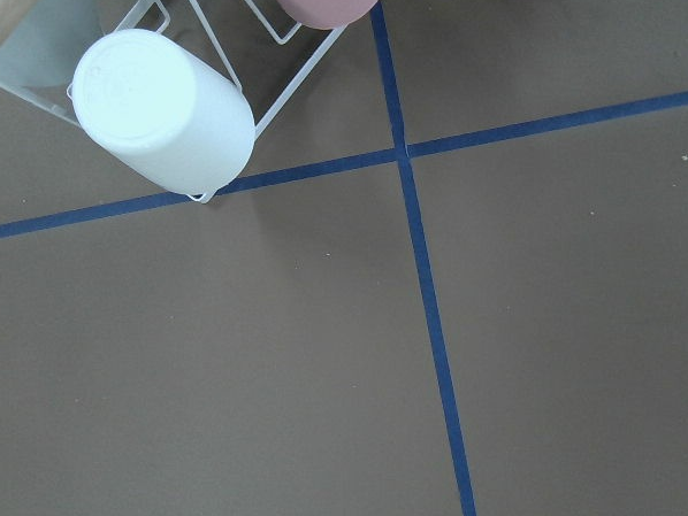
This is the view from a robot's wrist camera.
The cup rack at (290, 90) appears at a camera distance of 39 centimeters.
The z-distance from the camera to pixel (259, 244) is 39 centimeters.
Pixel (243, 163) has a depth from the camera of 31 centimeters.
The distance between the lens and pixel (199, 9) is 39 centimeters.
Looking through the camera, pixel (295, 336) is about 39 centimeters away.
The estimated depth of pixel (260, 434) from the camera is 39 centimeters.
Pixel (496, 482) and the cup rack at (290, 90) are 32 centimeters apart.
